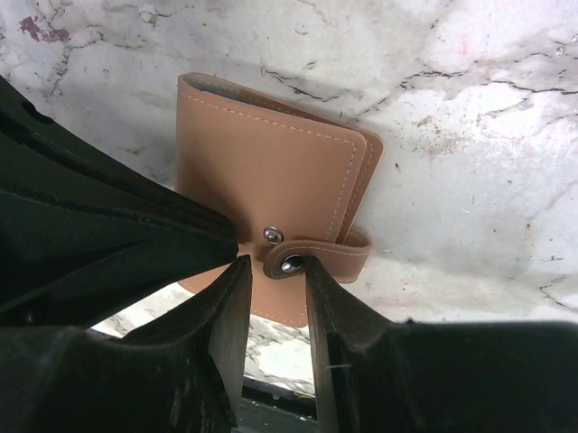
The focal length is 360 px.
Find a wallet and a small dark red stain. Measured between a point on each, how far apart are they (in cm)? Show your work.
Wallet: at (285, 170), depth ≈ 12.7 cm
Small dark red stain: at (55, 35), depth ≈ 14.9 cm
Offset in the image plane ≈ 11.6 cm
Depth offset = 14.9 − 12.7 = 2.2 cm
Total distance = √(offset in the image plane² + depth offset²) = √(11.6² + 2.2²) = 11.8 cm
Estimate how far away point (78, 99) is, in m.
0.163
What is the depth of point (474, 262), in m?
0.144
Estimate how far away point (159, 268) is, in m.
0.130
